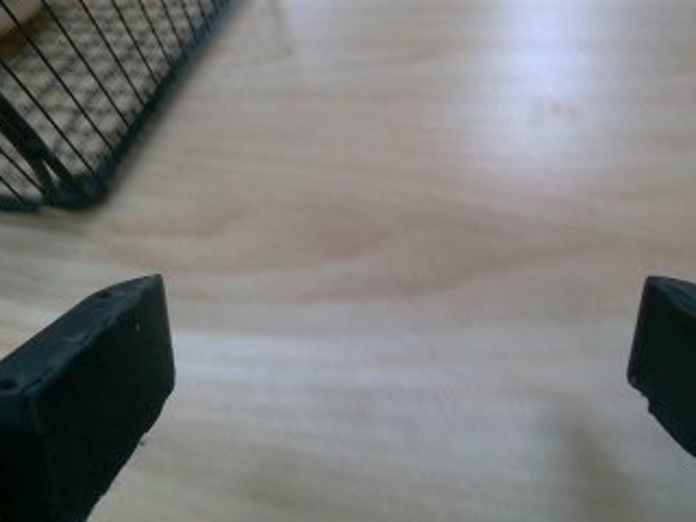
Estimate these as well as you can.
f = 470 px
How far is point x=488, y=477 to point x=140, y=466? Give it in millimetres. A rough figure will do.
Just about 87 mm.
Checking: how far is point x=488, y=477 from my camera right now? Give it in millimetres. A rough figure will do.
About 108 mm from the camera.
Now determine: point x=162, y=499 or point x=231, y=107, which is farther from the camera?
Point x=231, y=107 is the more distant one.
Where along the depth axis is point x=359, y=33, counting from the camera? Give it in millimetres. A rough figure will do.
Maybe 221 mm.
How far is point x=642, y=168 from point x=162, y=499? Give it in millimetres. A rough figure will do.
I get 170 mm.
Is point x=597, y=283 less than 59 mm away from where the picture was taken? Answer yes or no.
No
